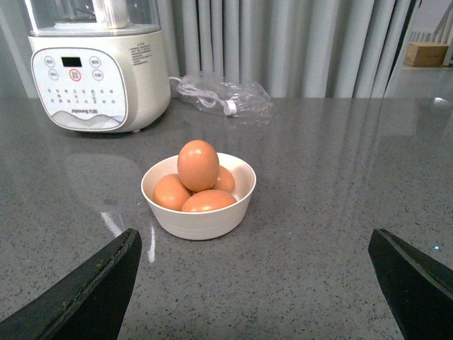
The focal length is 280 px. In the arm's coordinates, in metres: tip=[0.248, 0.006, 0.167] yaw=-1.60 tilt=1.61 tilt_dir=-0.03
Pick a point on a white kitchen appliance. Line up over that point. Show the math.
White kitchen appliance: pixel (100, 65)
Going straight down, the gripper lands: below the image
Error right in the image: about -0.199 m
Error up in the image: about 0.368 m
Image right, in the arm's axes = (cos(yaw), sin(yaw)) = (cos(-1.60), sin(-1.60)) = (-0.029, -1.000)
Image up, in the arm's axes = (-sin(yaw), cos(yaw)) = (1.000, -0.029)
Move = error right * image right + error up * image up = -0.199 * (-0.029, -1.000) + 0.368 * (1.000, -0.029) = (0.374, 0.188) m
Target = tip + move = (0.248, 0.006) + (0.374, 0.188) = (0.622, 0.194) m
Distance to move = sqrt(0.374^2 + 0.188^2) = 0.419 m
Lined up before moving (within 0.02 m)? 0.419 >= 0.02, so no
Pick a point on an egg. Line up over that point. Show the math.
Egg: pixel (197, 164)
Going straight down, the gripper lands: below the image
Error right in the image: about -0.039 m
Error up in the image: about 0.164 m
Image right, in the arm's axes = (cos(yaw), sin(yaw)) = (cos(-1.60), sin(-1.60)) = (-0.029, -1.000)
Image up, in the arm's axes = (-sin(yaw), cos(yaw)) = (1.000, -0.029)
Move = error right * image right + error up * image up = -0.039 * (-0.029, -1.000) + 0.164 * (1.000, -0.029) = (0.165, 0.034) m
Target = tip + move = (0.248, 0.006) + (0.165, 0.034) = (0.413, 0.040) m
Distance to move = sqrt(0.165^2 + 0.034^2) = 0.168 m
Lined up before moving (within 0.02 m)? 0.168 >= 0.02, so no
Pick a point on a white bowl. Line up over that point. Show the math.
White bowl: pixel (209, 224)
Going straight down, the gripper lands: below the image
Error right in the image: about -0.027 m
Error up in the image: about 0.128 m
Image right, in the arm's axes = (cos(yaw), sin(yaw)) = (cos(-1.60), sin(-1.60)) = (-0.029, -1.000)
Image up, in the arm's axes = (-sin(yaw), cos(yaw)) = (1.000, -0.029)
Move = error right * image right + error up * image up = -0.027 * (-0.029, -1.000) + 0.128 * (1.000, -0.029) = (0.129, 0.023) m
Target = tip + move = (0.248, 0.006) + (0.129, 0.023) = (0.377, 0.029) m
Distance to move = sqrt(0.129^2 + 0.023^2) = 0.131 m
Lined up before moving (within 0.02 m)? 0.131 >= 0.02, so no
